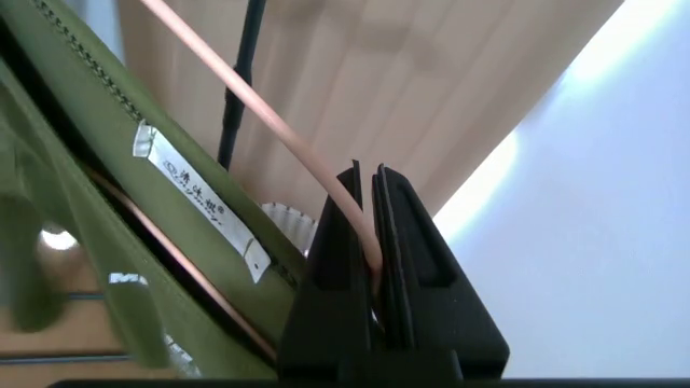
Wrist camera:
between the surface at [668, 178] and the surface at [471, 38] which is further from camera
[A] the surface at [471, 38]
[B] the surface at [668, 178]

[A]

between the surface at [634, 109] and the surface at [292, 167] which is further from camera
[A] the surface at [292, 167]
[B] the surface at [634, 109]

[A]

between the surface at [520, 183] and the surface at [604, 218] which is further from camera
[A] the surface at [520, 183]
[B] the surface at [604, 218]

[A]

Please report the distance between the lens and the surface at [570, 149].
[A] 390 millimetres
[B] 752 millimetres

[B]

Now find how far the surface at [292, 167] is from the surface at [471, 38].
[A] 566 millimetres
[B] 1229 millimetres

[A]

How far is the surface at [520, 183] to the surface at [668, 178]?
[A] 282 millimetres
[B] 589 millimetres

[A]

